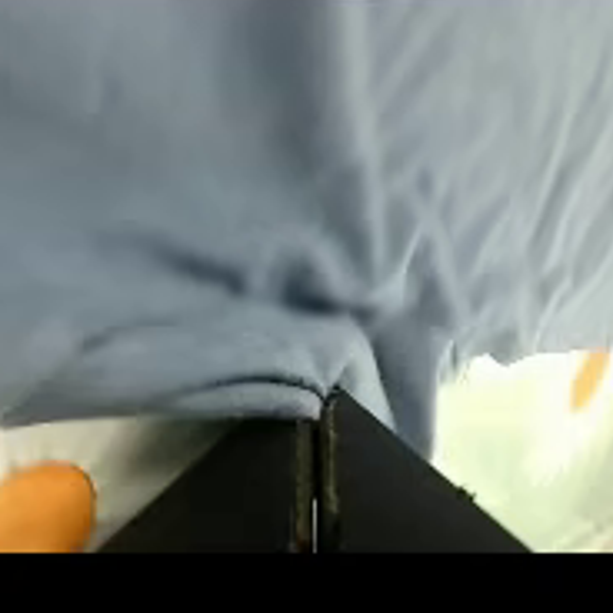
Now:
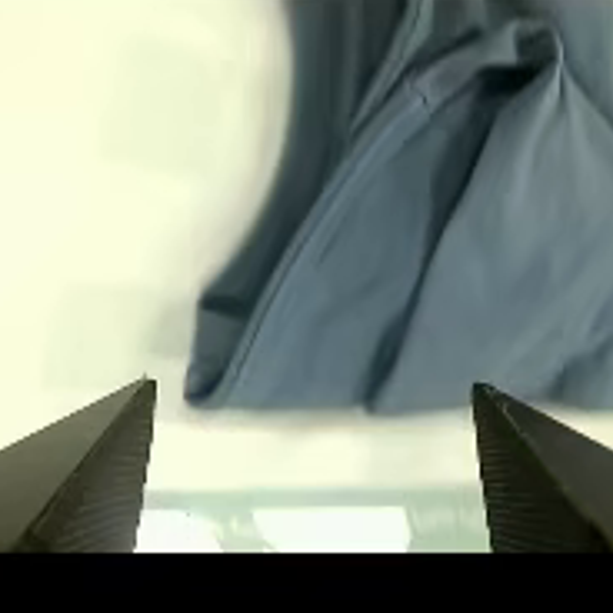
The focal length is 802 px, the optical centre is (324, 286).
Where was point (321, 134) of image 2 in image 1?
out of view
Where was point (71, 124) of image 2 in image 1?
out of view
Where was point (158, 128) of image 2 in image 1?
out of view
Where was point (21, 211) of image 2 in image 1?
out of view
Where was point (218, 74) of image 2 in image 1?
out of view
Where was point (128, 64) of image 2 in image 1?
out of view
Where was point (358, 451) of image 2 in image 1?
out of view
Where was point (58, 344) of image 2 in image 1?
out of view
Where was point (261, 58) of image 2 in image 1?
out of view
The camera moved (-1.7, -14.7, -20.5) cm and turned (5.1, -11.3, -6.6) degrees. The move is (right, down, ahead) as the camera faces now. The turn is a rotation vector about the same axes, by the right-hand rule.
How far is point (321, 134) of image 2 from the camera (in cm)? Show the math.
Match in image 1: out of view, so can't triangulate
Depth by eye ≈ 29.1 cm
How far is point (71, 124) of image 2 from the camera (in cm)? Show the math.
Match in image 1: out of view, so can't triangulate
Depth by eye ≈ 24.4 cm
